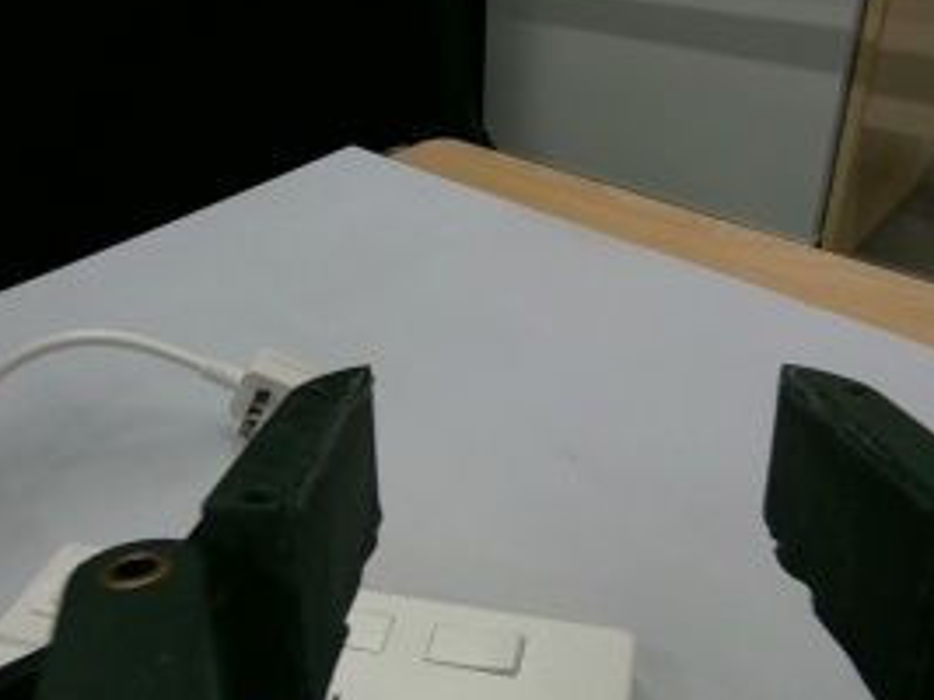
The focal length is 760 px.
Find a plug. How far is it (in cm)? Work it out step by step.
Location: (250, 397)
Edges: (232, 414), (293, 357)
Apparent size = √((293 − 232)² + (414 − 357)²) = 83 px
Physical size ≈ 3.8 cm
Depth = focal length × physical size / apparent size = 760 × 3.8 / 83 = 34.8 cm
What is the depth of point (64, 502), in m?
0.34
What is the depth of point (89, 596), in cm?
6.3
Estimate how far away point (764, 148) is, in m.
1.43
